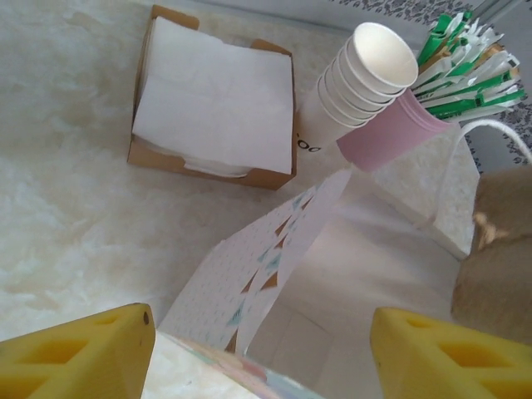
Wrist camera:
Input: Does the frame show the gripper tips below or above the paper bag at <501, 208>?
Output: Below.
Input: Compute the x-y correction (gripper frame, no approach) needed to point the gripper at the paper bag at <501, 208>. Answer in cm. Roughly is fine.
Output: right: 8 / up: 2
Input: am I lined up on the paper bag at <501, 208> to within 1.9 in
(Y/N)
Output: N.
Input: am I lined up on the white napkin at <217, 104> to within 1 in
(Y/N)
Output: N.
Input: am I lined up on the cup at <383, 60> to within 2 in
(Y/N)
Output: N.
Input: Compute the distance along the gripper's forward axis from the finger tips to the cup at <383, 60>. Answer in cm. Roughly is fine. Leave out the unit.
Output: 34
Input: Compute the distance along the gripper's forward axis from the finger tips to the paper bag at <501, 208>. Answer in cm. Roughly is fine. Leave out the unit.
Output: 3
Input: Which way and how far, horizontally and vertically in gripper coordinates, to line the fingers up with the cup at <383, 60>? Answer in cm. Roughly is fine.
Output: right: 14 / up: 5
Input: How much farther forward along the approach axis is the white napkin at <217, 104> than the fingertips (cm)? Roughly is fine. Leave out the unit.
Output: 37
